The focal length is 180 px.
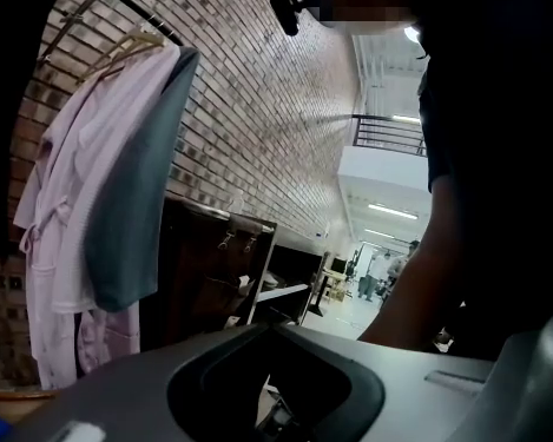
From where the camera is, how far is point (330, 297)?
13.488 ft

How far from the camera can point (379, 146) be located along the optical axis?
3.040m

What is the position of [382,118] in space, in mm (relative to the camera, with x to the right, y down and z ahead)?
(2097, -2069, 3066)

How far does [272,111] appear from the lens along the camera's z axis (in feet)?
3.914

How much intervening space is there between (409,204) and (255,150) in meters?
3.478

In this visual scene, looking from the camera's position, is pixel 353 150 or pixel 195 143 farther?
pixel 353 150

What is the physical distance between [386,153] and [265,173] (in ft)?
8.545

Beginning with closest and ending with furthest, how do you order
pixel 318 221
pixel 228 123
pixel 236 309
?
pixel 236 309 < pixel 228 123 < pixel 318 221

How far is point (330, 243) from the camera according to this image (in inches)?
160.76

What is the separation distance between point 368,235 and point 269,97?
5.190 m

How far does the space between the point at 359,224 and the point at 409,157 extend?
299.1 centimetres

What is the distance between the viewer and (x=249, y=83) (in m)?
0.942

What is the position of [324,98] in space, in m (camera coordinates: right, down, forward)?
(0.588, -1.493, 1.940)

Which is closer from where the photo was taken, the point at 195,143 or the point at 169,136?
the point at 169,136

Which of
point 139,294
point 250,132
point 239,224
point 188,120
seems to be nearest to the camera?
point 139,294

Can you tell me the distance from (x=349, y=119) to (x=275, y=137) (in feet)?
8.889

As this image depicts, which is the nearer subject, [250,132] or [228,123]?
[228,123]

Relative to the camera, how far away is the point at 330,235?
383.6cm

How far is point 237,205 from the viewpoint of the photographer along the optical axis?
32.02 inches

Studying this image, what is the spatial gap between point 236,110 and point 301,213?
54.81 inches

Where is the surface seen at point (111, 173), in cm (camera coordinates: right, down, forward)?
(-22.8, -7.2, 19.1)

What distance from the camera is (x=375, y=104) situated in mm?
3764

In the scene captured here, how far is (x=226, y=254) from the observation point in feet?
1.622
